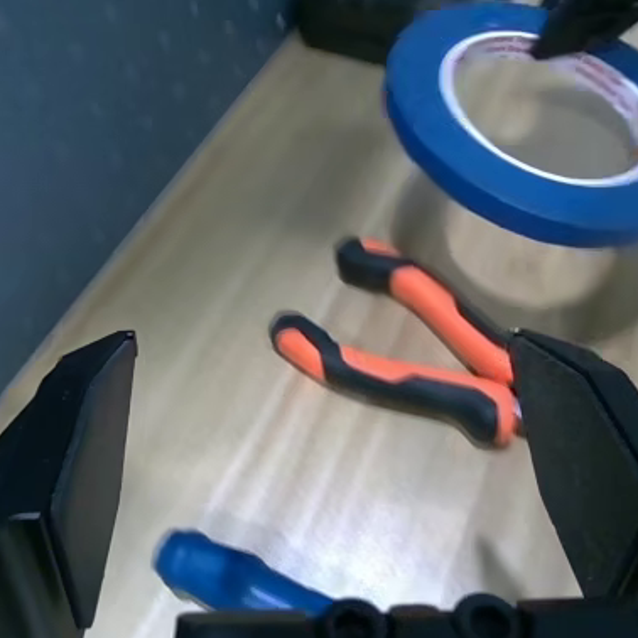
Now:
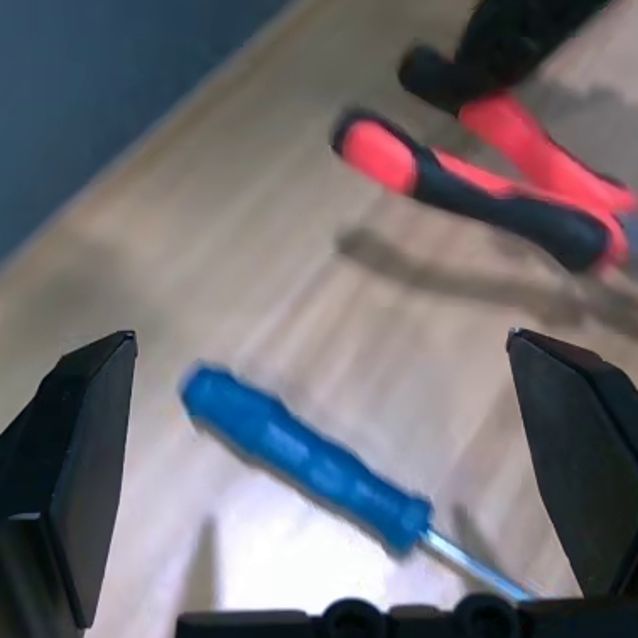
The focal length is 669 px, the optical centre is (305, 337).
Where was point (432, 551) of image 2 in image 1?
out of view
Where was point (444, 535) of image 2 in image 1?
out of view
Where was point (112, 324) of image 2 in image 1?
hidden
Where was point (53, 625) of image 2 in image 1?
on the gripper
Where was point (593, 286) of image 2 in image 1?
hidden
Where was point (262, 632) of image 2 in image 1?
on the gripper
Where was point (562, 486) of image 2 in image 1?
on the gripper
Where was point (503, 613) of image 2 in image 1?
on the gripper
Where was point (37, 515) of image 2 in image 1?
on the gripper
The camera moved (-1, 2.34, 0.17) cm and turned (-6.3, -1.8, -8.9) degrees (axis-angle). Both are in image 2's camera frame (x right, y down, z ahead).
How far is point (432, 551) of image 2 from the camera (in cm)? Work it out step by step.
In image 1: out of view, so can't triangulate
Depth ≈ 21.0 cm
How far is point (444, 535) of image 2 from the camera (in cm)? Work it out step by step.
In image 1: out of view, so can't triangulate
Depth ≈ 21.4 cm
